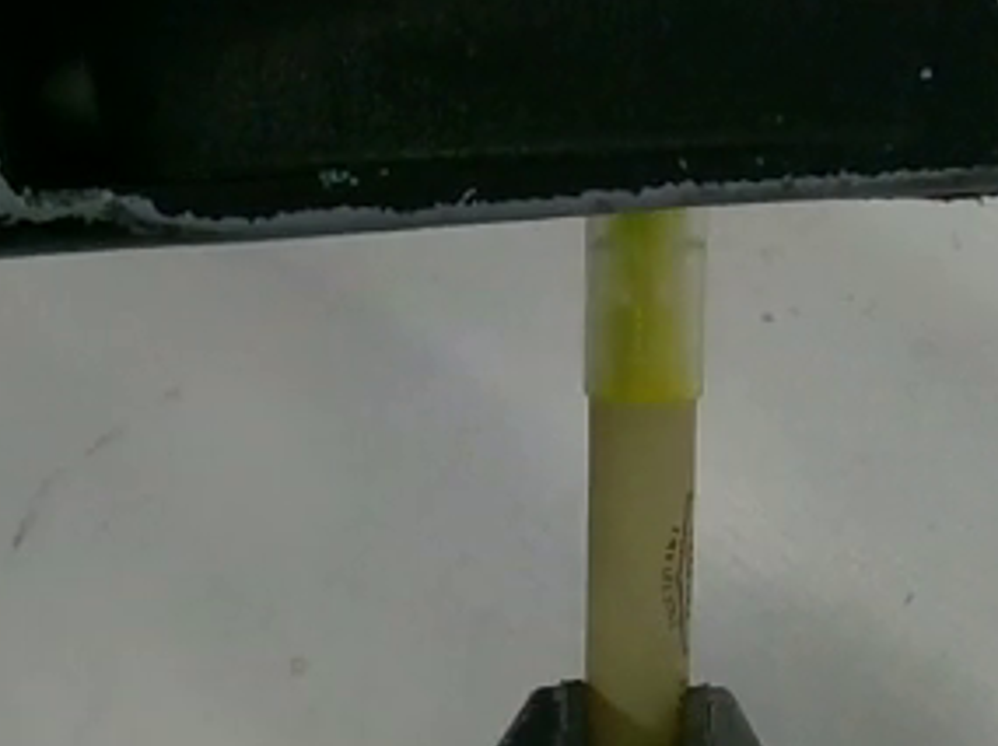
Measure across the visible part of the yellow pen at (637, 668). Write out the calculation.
Physical size ≈ 1.0 cm
Edge pixels: (586, 668), (688, 668)
Size in the image = 688 − 586 = 102 px
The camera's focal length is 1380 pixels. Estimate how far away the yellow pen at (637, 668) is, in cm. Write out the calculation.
Depth = focal length × physical size ÷ size in the image = 1380 × 1.0 ÷ 102 = 13.5 cm
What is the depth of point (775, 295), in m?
0.34
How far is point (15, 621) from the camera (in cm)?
36.1
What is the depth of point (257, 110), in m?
0.09
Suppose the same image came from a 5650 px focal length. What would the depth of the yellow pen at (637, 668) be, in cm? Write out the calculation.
Depth = focal length × physical size ÷ size in the image = 5650 × 1.0 ÷ 102 = 55.4 cm
